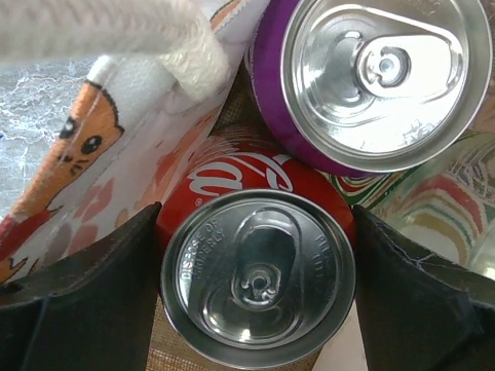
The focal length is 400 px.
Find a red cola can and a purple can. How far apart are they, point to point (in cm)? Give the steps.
Red cola can: pixel (256, 229), depth ≈ 10.7 cm
Purple can: pixel (370, 54), depth ≈ 9.8 cm
Offset across the image ≈ 5.2 cm
Depth offset = 10.7 - 9.8 = 0.9 cm
Straight-line distance = sqrt(offset across the image^2 + depth offset^2) = sqrt(5.2^2 + 0.9^2) = 5.3 cm
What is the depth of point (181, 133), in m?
0.13
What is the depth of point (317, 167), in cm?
11.5
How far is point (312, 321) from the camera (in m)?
0.11
